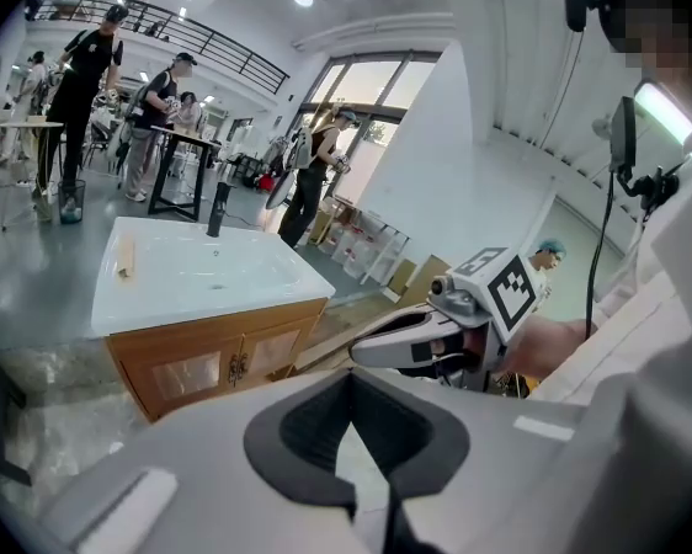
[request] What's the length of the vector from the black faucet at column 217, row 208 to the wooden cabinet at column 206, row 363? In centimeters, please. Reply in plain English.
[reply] Just about 43.5 centimetres.
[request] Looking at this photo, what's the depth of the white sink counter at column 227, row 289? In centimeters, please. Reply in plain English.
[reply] I'd estimate 38.2 centimetres.
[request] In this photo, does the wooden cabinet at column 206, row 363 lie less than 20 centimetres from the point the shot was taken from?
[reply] No
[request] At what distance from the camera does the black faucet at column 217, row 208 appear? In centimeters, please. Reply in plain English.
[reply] Depth: 48.5 centimetres.
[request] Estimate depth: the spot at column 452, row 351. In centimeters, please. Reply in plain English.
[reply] 15.3 centimetres or so.
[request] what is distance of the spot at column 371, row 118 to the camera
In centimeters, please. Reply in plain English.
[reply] Looks like 279.9 centimetres.
